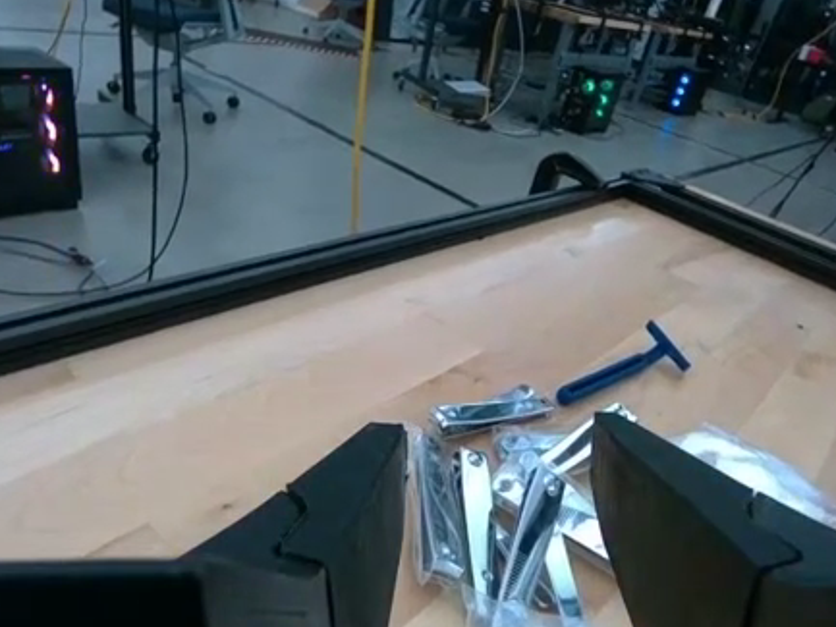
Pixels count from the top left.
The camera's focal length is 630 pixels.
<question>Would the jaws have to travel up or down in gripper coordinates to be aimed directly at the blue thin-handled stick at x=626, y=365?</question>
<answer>Shift down.</answer>
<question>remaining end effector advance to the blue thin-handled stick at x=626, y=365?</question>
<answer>26.6 centimetres ahead.</answer>
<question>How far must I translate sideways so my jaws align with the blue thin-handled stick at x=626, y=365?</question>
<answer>About 10.8 centimetres right, I think.</answer>
